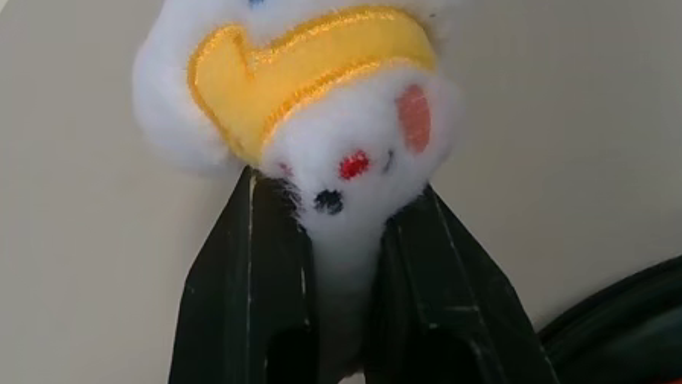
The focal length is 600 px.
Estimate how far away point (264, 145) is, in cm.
7.1
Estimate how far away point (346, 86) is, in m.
0.068
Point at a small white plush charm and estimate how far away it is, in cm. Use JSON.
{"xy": [290, 58], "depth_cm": 7.1}
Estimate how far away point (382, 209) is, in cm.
6.8
